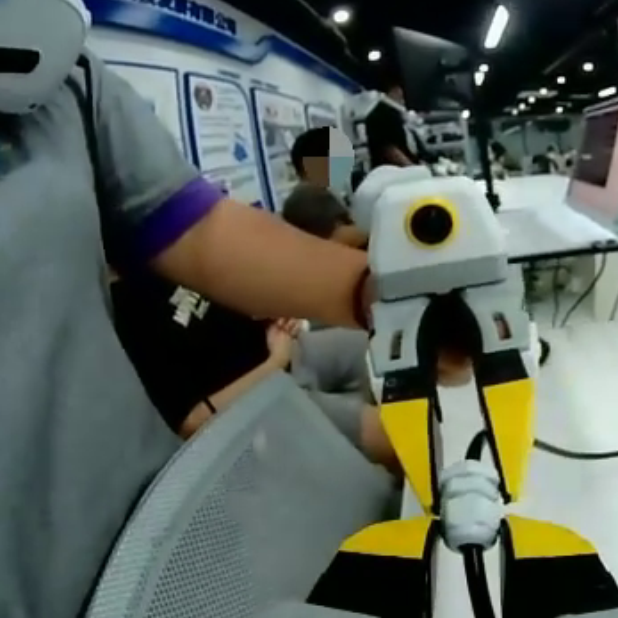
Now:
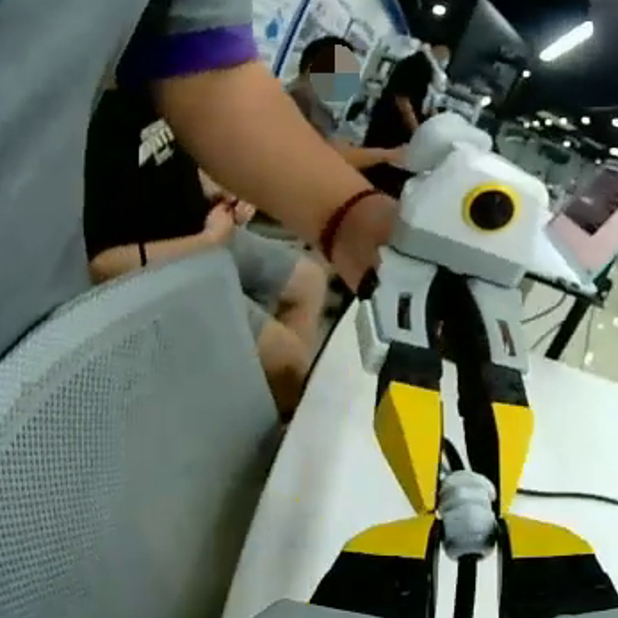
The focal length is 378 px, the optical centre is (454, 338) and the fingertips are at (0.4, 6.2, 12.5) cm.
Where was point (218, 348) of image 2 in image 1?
[308, 451]
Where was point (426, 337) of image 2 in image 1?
[416, 357]
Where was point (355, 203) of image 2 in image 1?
[366, 276]
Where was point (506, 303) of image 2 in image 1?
[502, 295]
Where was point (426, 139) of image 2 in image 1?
[362, 198]
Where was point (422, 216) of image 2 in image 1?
[384, 262]
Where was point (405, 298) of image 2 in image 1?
[397, 335]
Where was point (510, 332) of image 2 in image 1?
[506, 319]
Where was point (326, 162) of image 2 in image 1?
[326, 254]
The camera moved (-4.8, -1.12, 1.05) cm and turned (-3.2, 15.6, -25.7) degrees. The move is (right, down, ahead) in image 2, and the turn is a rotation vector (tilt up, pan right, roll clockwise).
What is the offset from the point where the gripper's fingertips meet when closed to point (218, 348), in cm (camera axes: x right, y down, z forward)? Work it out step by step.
In image 1: (308, 451)
Lens distortion: too large to triangulate
Depth by eye ≈ 24.3 cm
Right of the camera ≈ -17.7 cm
Down from the camera ≈ 0.7 cm
From the fingertips = (right, down, depth) - fingertips = (-17.7, 0.7, 24.3) - (0.4, 6.2, 12.5) = (-18.1, -5.5, 11.8) cm
Would closing now pinch that exact spot? no
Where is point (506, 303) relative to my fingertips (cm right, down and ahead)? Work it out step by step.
In image 1: (502, 295)
Lens distortion: small
Without the rotation = (502, 295) rotated by (3.2, -15.6, 25.7) degrees = (421, 277)
Shift in x = 421 - 506 = -85 px
Pixels from centre = 421 - 454 = -33 px
Depth = (focal length · move right - pixels from centre · move ahead) / shift = (378 · (-4.8) - (-33) · 1.05) / (-85) = (-1814.4 - (-34.65)) / (-85) = -1779.75 / (-85) = 20.9 cm
Right of the camera = (x - centre x) · depth / focal length = (506 - 454) · 20.9 / 378 = 2.9 cm
Down from the camera = (y - centre y) · depth / focal length = (303 - 338) · 20.9 / 378 = -1.9 cm
From the fingertips = (right, down, depth) - fingertips = (2.9, -1.9, 20.9) - (0.4, 6.2, 12.5) = (2.5, -8.1, 8.4) cm
Would closing now pinch that exact spot? no
